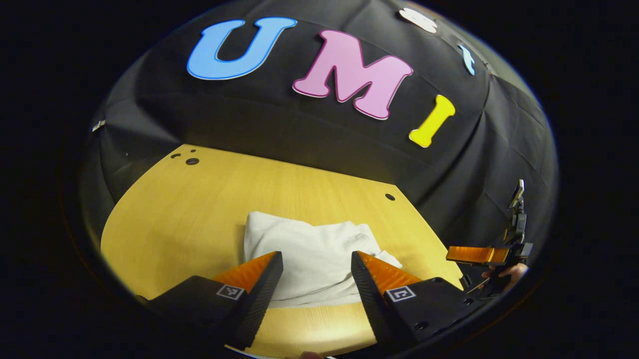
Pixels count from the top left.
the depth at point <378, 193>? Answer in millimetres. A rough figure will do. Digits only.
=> 675
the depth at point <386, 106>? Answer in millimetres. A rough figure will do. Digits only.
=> 445
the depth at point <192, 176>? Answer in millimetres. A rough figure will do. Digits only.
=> 379
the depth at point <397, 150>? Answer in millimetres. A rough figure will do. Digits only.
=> 590
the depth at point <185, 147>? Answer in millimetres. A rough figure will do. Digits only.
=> 462
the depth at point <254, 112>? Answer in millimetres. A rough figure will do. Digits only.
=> 445
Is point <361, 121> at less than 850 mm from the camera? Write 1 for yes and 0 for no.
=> 1
